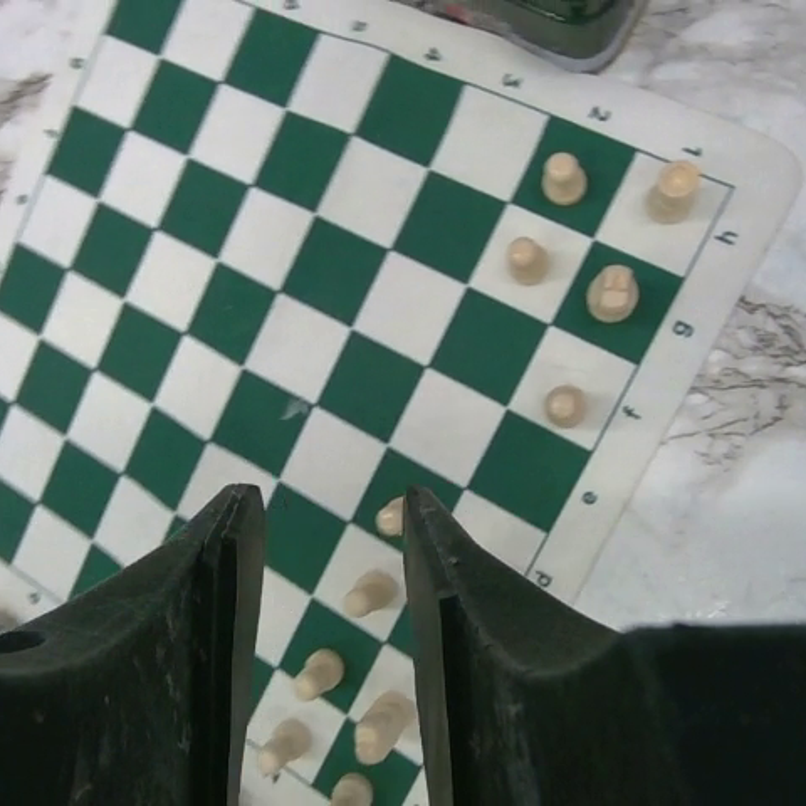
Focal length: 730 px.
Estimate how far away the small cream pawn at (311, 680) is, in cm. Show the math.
Physical size ≈ 2.4 cm
Edges: (296, 696), (338, 654)
Size in the image = √((338 - 296)² + (696 - 654)²) = 59 px
Depth = focal length · physical size / size in the image = 730 · 2.4 / 59 = 29.7 cm
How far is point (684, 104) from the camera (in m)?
0.275
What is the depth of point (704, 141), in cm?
27.3
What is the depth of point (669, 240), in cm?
27.6
